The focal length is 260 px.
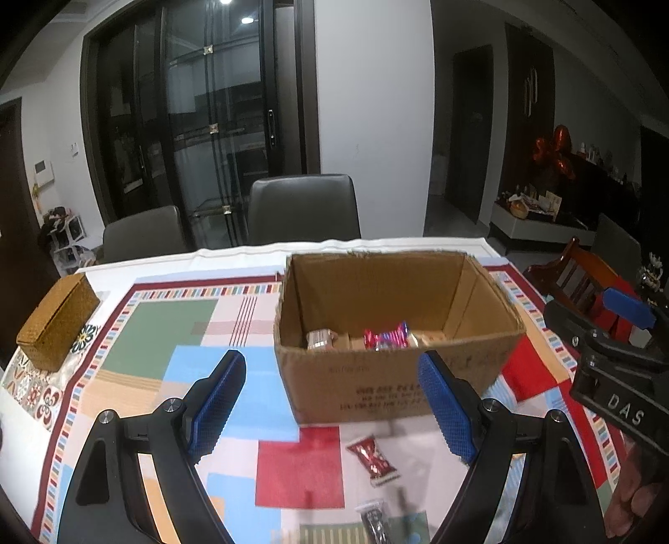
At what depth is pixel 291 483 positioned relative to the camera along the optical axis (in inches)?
8.48

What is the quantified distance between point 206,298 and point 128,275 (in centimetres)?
34.9

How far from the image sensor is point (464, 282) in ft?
1.013

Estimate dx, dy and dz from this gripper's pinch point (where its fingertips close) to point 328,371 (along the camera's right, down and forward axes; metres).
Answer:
(-0.002, 0.035, 0.069)

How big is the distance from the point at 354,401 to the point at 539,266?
0.744 metres

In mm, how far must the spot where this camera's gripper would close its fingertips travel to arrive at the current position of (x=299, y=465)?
199

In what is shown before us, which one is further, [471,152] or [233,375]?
[471,152]

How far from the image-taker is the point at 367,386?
0.215 m

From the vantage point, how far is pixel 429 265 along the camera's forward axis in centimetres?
30.9

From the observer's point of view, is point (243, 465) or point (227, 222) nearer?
point (243, 465)

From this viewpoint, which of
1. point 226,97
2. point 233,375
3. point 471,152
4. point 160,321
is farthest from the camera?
point 471,152

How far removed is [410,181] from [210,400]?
1.398m

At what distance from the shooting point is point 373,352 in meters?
0.185

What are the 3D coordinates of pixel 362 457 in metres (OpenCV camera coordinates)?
(0.033, 0.186, 0.231)

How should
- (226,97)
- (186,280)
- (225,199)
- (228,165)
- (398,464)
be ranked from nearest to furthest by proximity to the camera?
(398,464) → (186,280) → (226,97) → (228,165) → (225,199)

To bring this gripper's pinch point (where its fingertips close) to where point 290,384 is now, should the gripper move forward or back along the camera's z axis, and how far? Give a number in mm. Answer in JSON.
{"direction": "forward", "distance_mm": 81}

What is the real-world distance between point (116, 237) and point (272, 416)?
2.747ft

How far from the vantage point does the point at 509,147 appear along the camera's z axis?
66.56 inches

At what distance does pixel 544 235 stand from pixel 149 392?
280.2 cm

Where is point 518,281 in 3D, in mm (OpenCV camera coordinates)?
(440, -6, 489)

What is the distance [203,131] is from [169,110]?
0.290m

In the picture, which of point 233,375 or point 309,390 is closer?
point 233,375

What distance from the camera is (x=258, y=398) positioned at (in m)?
0.306

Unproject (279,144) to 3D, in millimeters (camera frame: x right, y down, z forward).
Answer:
(-276, -744, 1207)

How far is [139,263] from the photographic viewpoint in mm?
619

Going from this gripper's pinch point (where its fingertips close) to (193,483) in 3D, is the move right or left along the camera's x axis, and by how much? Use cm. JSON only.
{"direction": "left", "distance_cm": 3.4}

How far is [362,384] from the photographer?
0.699ft
